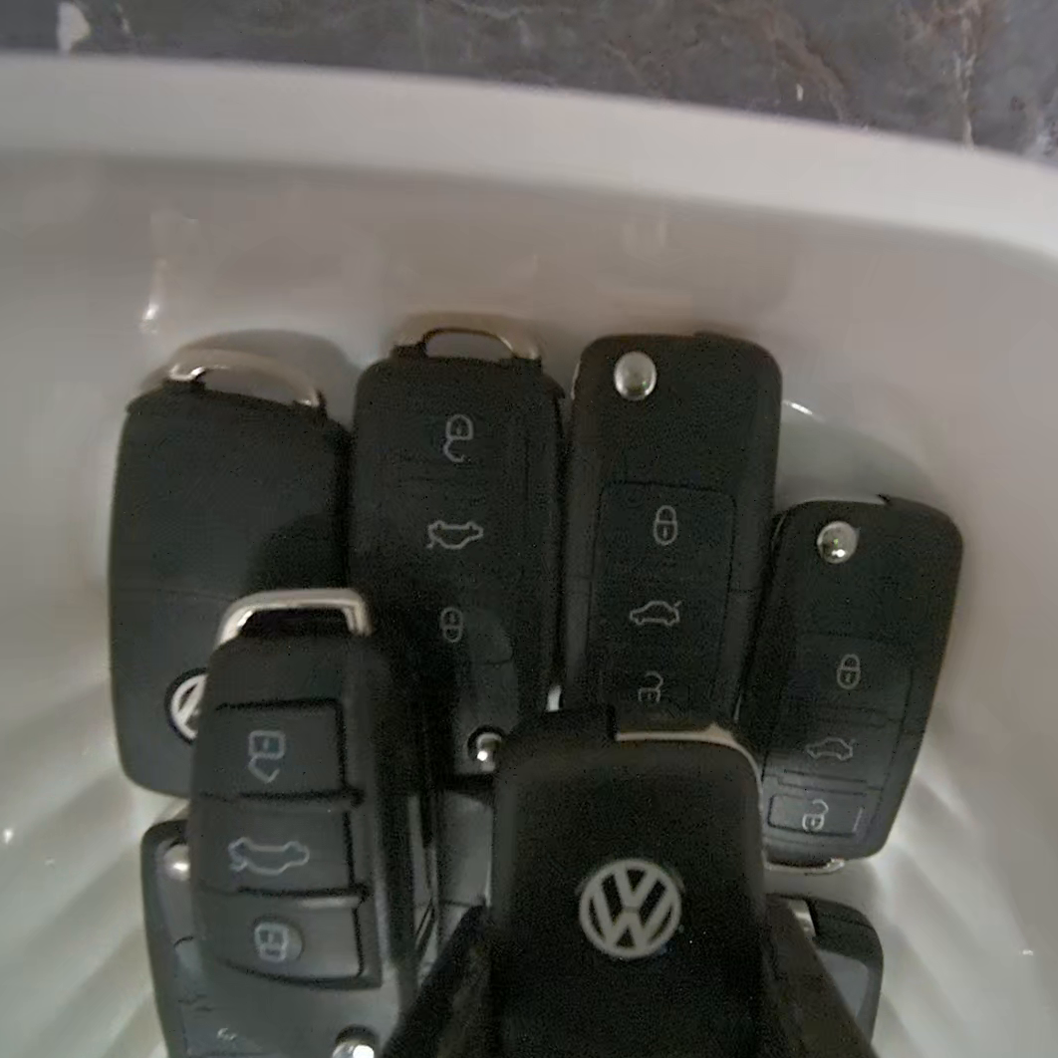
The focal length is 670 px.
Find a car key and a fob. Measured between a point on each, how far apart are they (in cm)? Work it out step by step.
Car key: pixel (313, 869), depth ≈ 9.2 cm
Fob: pixel (677, 400), depth ≈ 9.7 cm
Difference in the image plane ≈ 8.0 cm
Depth difference = 9.7 - 9.2 = 0.5 cm
Total distance = √(difference in the image plane² + depth difference²) = √(8.0² + 0.5²) = 8.0 cm
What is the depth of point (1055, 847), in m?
0.095
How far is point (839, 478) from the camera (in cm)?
11.1
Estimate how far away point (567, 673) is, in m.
0.107
